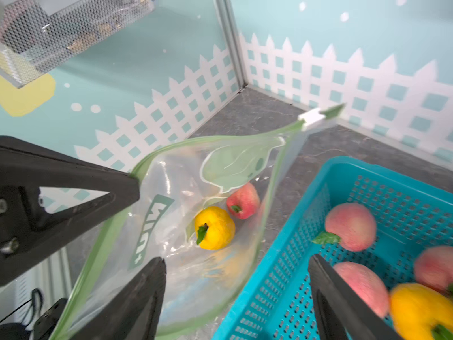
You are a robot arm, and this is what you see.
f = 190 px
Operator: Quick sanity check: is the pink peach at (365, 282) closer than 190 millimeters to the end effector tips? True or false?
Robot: False.
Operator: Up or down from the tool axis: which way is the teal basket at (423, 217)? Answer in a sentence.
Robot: Move down.
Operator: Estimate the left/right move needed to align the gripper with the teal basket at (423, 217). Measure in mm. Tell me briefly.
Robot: From here, 271 millimeters right.
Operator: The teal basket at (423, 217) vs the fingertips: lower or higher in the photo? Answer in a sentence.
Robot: In the photo, the teal basket at (423, 217) appears higher than the fingertips.
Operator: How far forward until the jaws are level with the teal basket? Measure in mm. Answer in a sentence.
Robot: The teal basket is 154 millimeters ahead.
